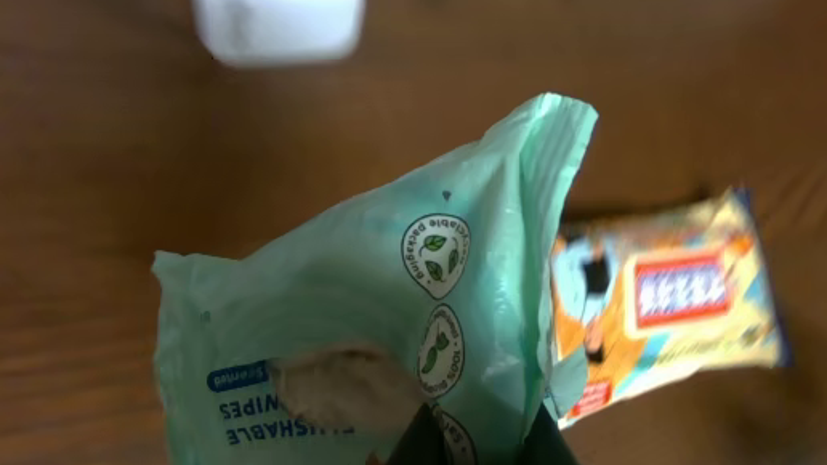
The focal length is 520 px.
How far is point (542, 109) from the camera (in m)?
0.094
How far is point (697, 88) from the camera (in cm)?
47.2
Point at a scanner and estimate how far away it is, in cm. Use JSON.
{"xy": [273, 5], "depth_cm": 27.1}
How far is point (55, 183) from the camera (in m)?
0.253
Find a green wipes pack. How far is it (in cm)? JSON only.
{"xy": [372, 342], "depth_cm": 10.7}
